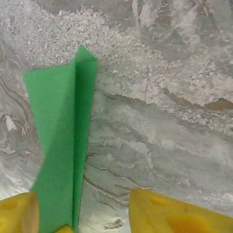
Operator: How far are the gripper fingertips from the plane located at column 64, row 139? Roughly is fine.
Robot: That's about 10 cm.
